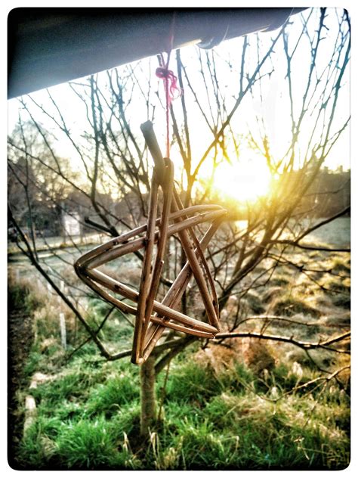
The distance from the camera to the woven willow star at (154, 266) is thirteen inches.
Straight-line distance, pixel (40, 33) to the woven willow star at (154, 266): eleven inches.
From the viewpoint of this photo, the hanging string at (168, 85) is sixteen inches away.
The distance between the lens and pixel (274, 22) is nineteen inches.
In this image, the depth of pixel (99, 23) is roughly sixteen inches.
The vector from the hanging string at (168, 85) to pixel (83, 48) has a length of four inches.
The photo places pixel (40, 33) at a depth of fifteen inches.
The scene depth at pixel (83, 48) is sixteen inches.
